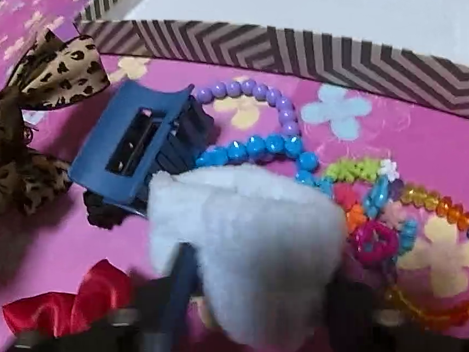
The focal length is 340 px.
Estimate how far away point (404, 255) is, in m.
0.131
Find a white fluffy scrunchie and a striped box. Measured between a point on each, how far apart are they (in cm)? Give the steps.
White fluffy scrunchie: at (268, 238), depth ≈ 9.6 cm
Striped box: at (435, 82), depth ≈ 14.8 cm
Difference in the image plane ≈ 10.9 cm
Depth difference = 14.8 − 9.6 = 5.2 cm
Distance = √(difference in the image plane² + depth difference²) = √(10.9² + 5.2²) = 12.1 cm
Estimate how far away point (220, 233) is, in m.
0.100
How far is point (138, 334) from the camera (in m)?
0.072
